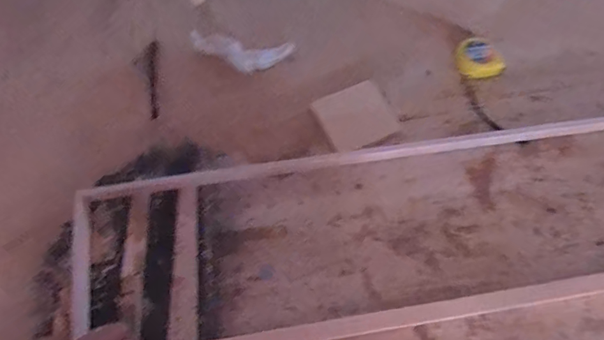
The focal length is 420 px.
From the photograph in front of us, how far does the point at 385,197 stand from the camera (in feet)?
2.009

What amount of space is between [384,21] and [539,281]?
1.591 ft

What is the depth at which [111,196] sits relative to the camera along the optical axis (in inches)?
23.84

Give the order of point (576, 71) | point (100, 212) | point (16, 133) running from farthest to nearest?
point (16, 133), point (576, 71), point (100, 212)

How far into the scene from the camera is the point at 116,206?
23.87 inches

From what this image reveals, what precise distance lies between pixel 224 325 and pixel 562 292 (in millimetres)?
438

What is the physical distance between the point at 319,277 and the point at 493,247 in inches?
9.50

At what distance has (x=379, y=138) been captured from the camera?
25.58 inches

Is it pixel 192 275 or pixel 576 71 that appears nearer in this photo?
pixel 192 275

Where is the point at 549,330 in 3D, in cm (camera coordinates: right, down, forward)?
(30.7, 19.9, 52.1)

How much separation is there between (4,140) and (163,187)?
441 millimetres

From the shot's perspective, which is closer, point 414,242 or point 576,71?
point 414,242

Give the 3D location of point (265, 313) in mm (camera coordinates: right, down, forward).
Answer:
(-47, 185, 541)

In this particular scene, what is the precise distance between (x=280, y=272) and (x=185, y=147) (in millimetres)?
245

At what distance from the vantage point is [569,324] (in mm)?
524

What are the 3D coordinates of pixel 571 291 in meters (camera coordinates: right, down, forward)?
(0.348, 0.156, 0.542)

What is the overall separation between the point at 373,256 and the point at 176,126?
1.167 feet

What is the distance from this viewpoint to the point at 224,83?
680 mm

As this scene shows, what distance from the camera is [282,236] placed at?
588mm

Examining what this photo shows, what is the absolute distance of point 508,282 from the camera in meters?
0.550

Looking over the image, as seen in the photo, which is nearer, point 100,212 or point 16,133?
point 100,212

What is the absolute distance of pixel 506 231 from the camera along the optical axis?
0.582 metres

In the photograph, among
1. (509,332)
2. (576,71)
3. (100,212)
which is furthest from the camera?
(576,71)
